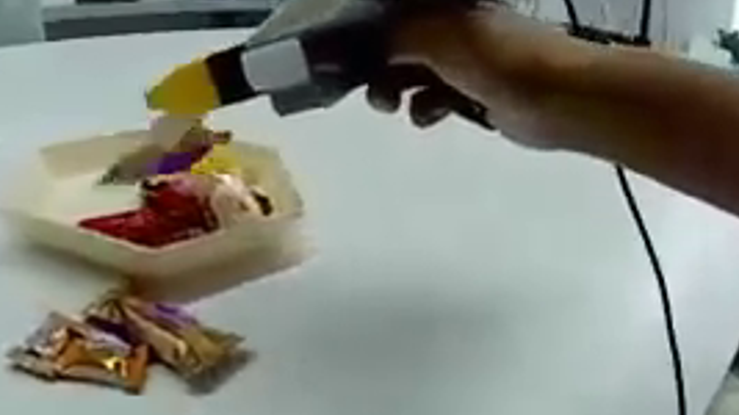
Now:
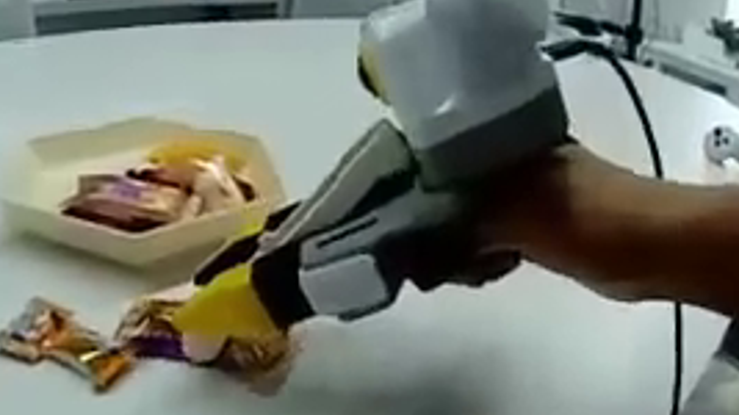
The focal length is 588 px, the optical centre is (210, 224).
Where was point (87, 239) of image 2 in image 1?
[101, 251]
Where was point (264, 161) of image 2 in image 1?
[281, 175]
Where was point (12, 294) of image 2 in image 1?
[23, 306]
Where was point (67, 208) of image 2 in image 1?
[83, 220]
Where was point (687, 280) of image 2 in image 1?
moved
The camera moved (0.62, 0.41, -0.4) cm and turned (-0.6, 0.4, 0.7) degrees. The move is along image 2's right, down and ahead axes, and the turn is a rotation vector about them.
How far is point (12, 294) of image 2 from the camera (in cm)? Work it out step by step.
Same point in image 1: (23, 306)
Lens distortion: too large to triangulate
Depth ≈ 33.1 cm
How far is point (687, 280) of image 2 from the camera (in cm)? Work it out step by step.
Same point in image 1: it moved, so can't triangulate
Depth ≈ 17.8 cm
